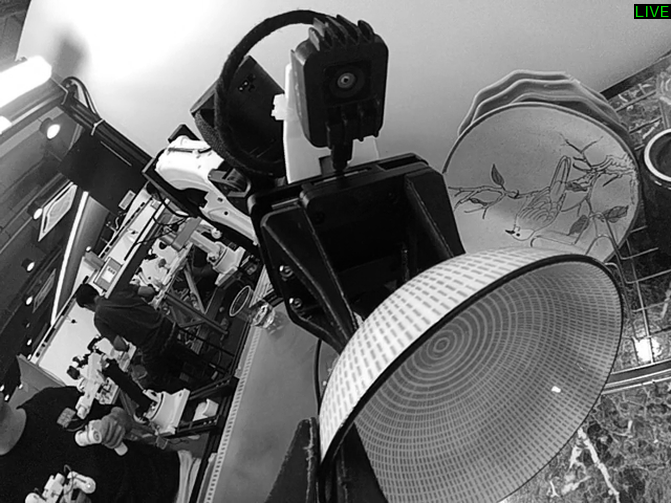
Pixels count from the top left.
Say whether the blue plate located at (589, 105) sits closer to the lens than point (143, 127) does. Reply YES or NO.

YES

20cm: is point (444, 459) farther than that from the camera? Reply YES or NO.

NO

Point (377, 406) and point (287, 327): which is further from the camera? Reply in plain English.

Checking point (377, 406) against point (287, 327), the farther from the camera turns out to be point (287, 327).

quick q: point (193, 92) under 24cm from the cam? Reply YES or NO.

NO

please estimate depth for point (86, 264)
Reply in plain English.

The camera is separated from point (86, 264) by 292.1cm.

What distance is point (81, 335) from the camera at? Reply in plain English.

The distance from the camera to point (81, 335) comes out to 257.6cm.

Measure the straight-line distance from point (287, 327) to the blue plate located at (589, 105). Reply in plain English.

In the real scene, point (287, 327) and the blue plate located at (589, 105) are separated by 71.7cm, point to point.

